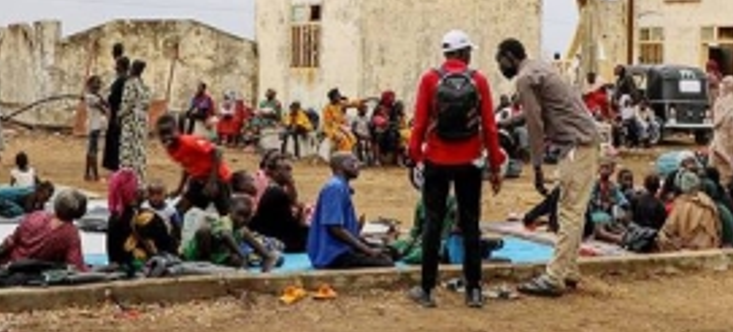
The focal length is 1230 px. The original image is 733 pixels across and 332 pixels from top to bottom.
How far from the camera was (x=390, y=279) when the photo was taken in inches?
303

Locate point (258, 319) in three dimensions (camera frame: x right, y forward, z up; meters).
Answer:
(-0.58, 6.65, -0.83)

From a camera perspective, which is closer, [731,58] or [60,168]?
[60,168]

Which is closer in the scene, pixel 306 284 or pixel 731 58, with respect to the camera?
pixel 306 284

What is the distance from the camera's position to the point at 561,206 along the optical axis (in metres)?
7.54

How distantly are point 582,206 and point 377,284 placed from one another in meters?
1.33

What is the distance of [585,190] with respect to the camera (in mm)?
7433

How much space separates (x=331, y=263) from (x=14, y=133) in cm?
1578

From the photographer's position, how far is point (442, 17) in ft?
70.2

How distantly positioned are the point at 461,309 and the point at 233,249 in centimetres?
173

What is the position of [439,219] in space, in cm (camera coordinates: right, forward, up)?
(41, 707, -31)

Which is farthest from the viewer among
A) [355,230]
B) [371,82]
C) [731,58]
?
[731,58]

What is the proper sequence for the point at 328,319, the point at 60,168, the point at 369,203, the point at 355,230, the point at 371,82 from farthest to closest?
the point at 371,82, the point at 60,168, the point at 369,203, the point at 355,230, the point at 328,319

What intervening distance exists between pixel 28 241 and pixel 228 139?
13.1 m

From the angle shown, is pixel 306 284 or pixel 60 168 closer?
pixel 306 284

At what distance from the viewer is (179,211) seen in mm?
8913

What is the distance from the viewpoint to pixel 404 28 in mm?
20930

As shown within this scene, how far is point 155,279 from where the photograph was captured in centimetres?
714

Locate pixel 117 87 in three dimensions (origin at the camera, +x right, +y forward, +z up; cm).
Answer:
(-257, 1254, 81)

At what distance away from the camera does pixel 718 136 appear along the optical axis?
13722 millimetres

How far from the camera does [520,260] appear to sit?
29.7 ft

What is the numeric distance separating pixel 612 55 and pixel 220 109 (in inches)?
489

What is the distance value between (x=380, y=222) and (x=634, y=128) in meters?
11.9
